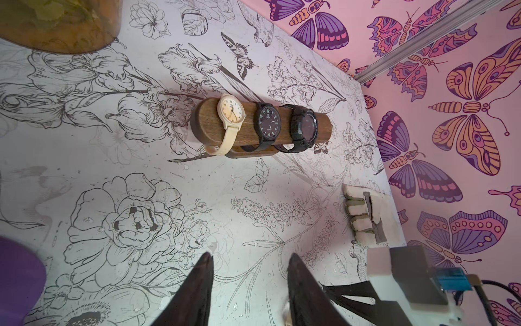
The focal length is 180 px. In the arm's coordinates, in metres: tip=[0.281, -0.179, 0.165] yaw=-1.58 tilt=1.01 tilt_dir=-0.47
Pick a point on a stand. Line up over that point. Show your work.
Stand: at (209, 121)
Going straight down, the gripper lands at: (175, 251)
Gap right in the picture ≈ -0.005 m (measured parallel to the ground, though from here the point appears right of the landing spot)
Gap up in the picture ≈ 0.117 m
Picture right, in the arm's axes = (cos(yaw), sin(yaw)) = (cos(-1.58), sin(-1.58)) = (-0.009, -1.000)
Picture up, in the arm's axes = (-sin(yaw), cos(yaw)) = (1.000, -0.009)
Move = gap right * picture right + gap up * picture up = -0.005 * (-0.009, -1.000) + 0.117 * (1.000, -0.009) = (0.117, 0.004) m
Goal = tip + move = (0.281, -0.179) + (0.117, 0.004) = (0.398, -0.175) m
Distance to move = sqrt(0.117^2 + 0.004^2) = 0.117 m
Already lined up (within 0.02 m)? 0.117 >= 0.02, so no
